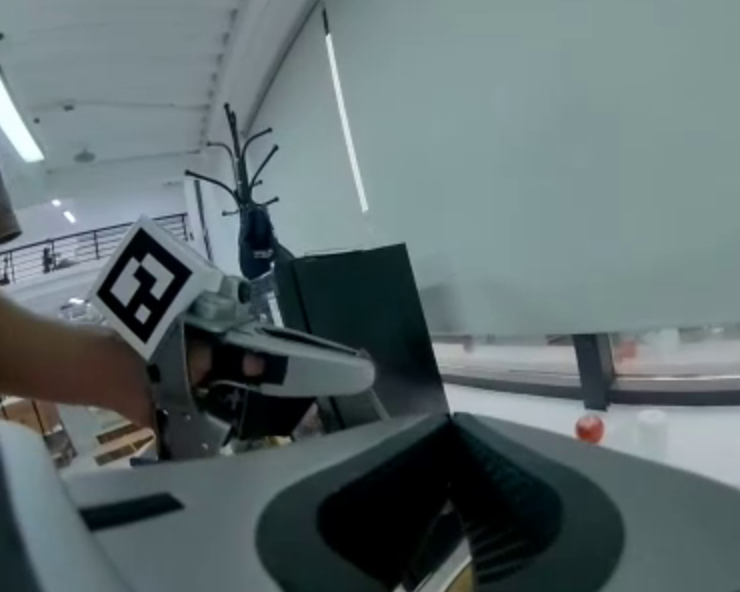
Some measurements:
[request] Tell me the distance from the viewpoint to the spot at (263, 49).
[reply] 69.9 inches.
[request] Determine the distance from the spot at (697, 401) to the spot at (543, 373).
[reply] 21.8 inches or so.
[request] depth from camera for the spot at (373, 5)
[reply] Close to 39.2 inches.
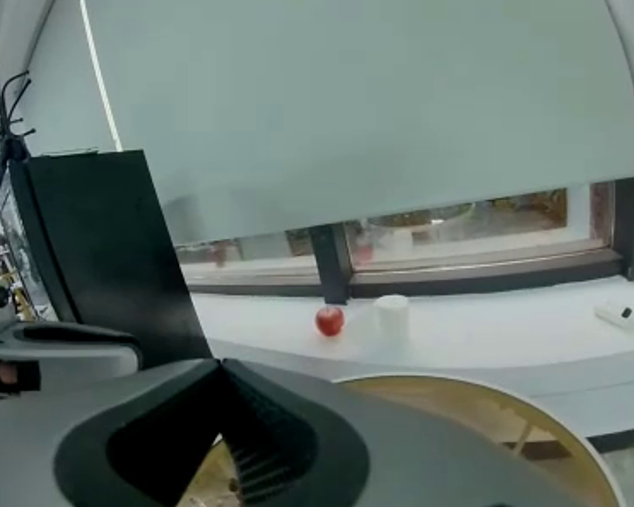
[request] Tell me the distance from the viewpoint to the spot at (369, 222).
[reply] 39.4 inches.
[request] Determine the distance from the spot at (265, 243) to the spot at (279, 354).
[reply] 23.8 inches or so.
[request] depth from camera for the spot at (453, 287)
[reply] Close to 31.0 inches.
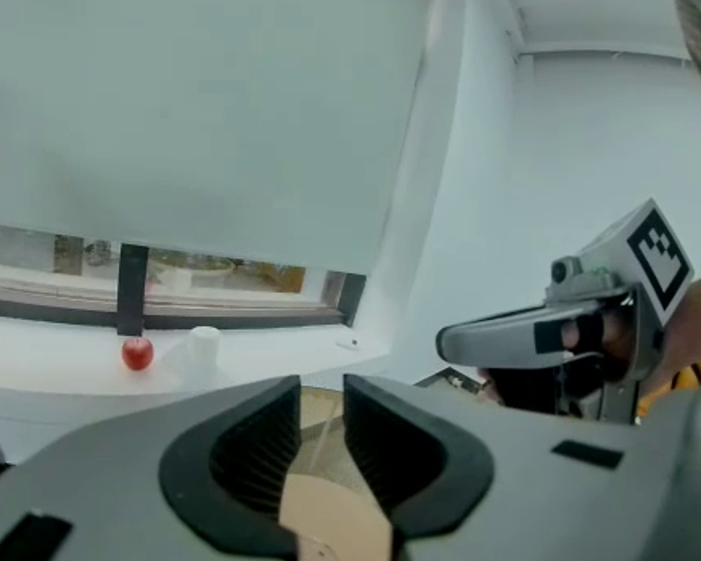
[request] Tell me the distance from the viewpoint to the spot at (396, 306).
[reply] 41.0 inches.
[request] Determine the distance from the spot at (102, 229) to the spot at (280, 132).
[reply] 21.8 inches or so.
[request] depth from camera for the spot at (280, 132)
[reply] Close to 24.7 inches.
